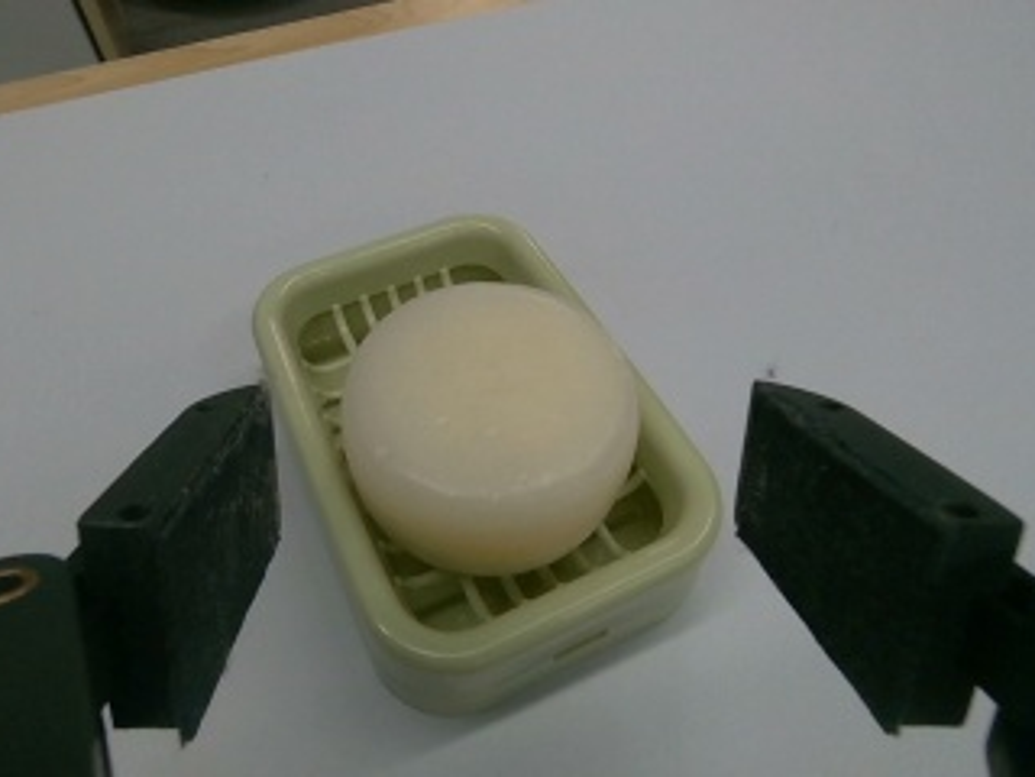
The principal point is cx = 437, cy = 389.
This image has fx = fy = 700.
**If the camera's axes are x right, y down, z forward, what are the coordinates of the round cream-white soap bar relative to the camera, in m?**
0.011, -0.001, 0.150

